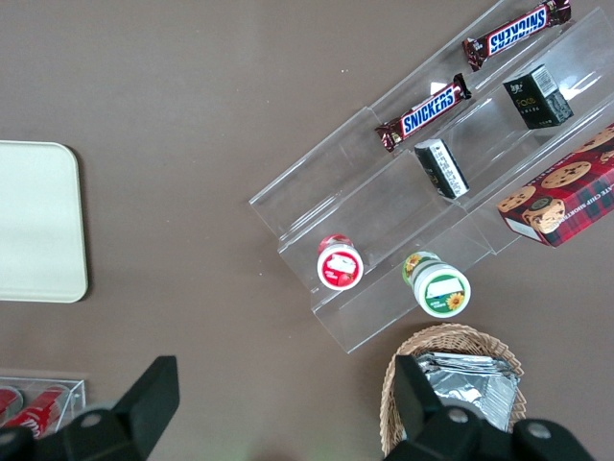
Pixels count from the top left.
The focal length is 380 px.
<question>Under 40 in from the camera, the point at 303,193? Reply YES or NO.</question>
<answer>YES.</answer>
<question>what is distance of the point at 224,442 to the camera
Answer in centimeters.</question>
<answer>That's 68.1 cm.</answer>
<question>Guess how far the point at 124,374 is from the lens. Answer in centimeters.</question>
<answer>66.0 cm or so.</answer>
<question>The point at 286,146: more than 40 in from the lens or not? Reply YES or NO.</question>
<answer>NO.</answer>
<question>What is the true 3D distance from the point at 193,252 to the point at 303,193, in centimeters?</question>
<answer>My estimate is 20.2 cm.</answer>
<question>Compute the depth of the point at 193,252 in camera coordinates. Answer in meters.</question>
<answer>Somewhere near 0.614 m.</answer>
